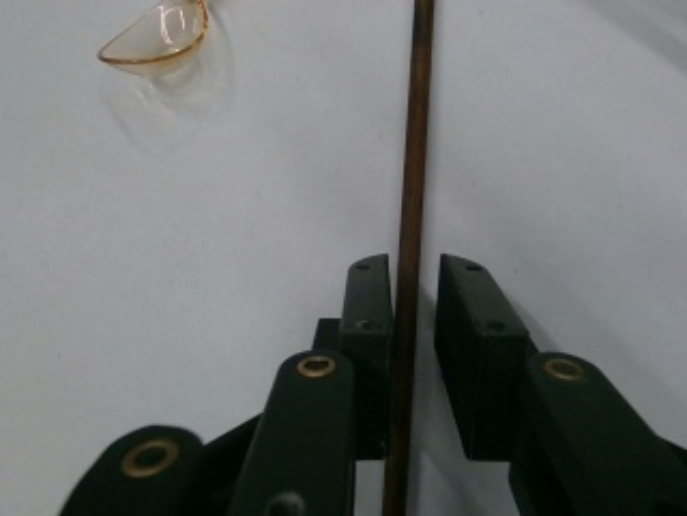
1. Is the spot at (x=217, y=366) out past 8 inches from the camera? (yes/no)
no
2. Which of the two, the white table at (x=664, y=216) or the spot at (x=278, y=52), is further from the camera?
the spot at (x=278, y=52)
3. What's the depth to the spot at (x=329, y=478)?
1.9 inches
4. Can you tell me whether the spot at (x=653, y=183) or the spot at (x=385, y=24) is closer to the camera?
the spot at (x=653, y=183)
